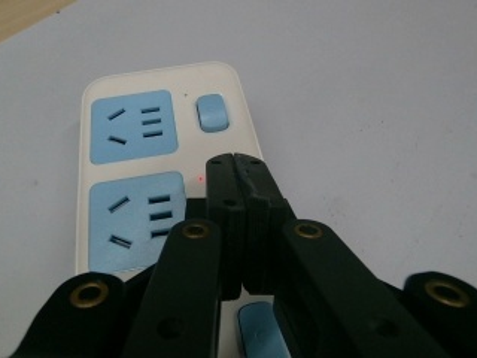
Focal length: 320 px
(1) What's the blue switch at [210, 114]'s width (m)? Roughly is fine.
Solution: 0.01 meters
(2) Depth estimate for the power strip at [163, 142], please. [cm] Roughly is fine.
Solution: 13 centimeters
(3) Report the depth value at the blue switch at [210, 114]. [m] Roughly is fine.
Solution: 0.13 meters
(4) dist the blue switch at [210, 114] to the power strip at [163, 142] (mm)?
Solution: 23 millimeters
